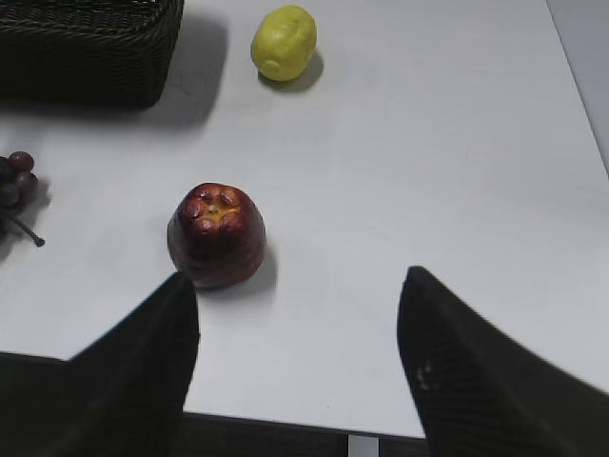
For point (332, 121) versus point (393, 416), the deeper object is point (332, 121).
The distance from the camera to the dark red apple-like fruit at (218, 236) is thirty-two centimetres.
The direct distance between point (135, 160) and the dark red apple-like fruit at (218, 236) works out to eighteen centimetres.
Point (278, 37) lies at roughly forty-eight centimetres from the camera.
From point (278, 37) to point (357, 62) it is eleven centimetres.
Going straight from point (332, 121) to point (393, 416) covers twenty-nine centimetres.
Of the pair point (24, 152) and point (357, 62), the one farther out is point (357, 62).
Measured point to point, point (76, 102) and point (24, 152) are nine centimetres apart.
